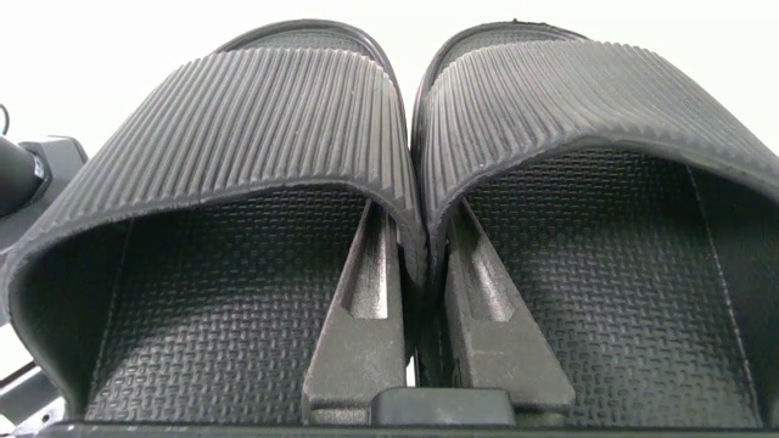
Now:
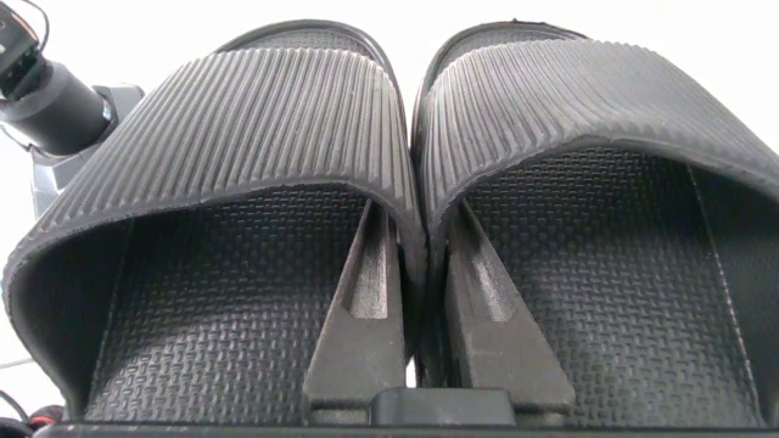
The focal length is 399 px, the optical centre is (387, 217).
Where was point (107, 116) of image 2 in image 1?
[39, 171]
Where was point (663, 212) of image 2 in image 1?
moved
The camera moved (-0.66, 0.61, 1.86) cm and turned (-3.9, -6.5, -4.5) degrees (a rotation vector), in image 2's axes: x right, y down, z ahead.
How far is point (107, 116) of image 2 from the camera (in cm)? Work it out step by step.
Same point in image 1: (39, 171)
Lens distortion: small
Without the rotation = (39, 171) rotated by (3.9, 6.5, 4.5) degrees = (114, 125)
Shift in y = 125 - 116 = 9 px, too small to triangulate
Depth ≈ 42.7 cm
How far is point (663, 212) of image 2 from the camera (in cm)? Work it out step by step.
Same point in image 1: it moved, so can't triangulate
Depth ≈ 12.0 cm
